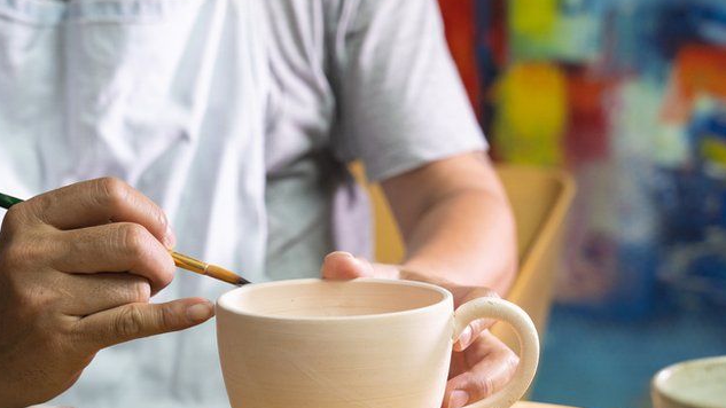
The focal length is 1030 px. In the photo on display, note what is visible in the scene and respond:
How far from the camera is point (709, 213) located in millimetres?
1948

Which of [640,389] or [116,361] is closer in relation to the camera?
[116,361]

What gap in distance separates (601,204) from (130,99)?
3.73 ft

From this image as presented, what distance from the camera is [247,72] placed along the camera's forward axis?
1.19m

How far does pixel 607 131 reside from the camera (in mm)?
1999

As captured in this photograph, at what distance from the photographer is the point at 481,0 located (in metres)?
2.06

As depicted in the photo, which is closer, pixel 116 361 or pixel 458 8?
pixel 116 361

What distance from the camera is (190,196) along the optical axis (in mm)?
1178

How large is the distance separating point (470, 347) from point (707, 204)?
1.34 m

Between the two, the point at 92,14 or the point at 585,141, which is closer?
the point at 92,14

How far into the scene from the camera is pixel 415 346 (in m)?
0.57

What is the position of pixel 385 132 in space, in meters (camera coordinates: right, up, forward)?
(0.03, 0.09, 1.24)

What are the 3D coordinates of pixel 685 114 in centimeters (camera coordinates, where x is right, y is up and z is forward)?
(61, 17, 194)

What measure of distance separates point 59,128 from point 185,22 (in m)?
0.19

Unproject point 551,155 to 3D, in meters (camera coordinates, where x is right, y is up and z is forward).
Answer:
(0.37, 0.10, 2.04)

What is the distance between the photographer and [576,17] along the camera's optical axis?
78.9 inches

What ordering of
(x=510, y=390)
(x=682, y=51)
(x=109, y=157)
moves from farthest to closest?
1. (x=682, y=51)
2. (x=109, y=157)
3. (x=510, y=390)

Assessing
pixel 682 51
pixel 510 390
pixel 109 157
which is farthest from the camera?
pixel 682 51

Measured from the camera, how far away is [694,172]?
1947 mm

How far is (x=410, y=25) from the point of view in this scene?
1.28 m

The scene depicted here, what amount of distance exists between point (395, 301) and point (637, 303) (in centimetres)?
145

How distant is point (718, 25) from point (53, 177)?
4.31 feet

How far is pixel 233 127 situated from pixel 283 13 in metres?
0.16
